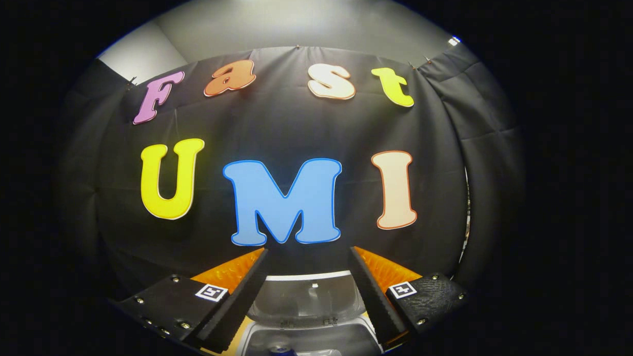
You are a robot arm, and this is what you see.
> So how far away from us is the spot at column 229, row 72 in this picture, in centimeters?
47.0
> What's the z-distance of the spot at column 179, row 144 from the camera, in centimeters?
39.0
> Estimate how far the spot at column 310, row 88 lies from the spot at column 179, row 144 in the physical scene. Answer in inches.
19.8
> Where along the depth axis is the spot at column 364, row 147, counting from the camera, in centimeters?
50.3
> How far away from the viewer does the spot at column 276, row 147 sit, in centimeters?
45.9
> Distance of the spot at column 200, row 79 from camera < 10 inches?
No
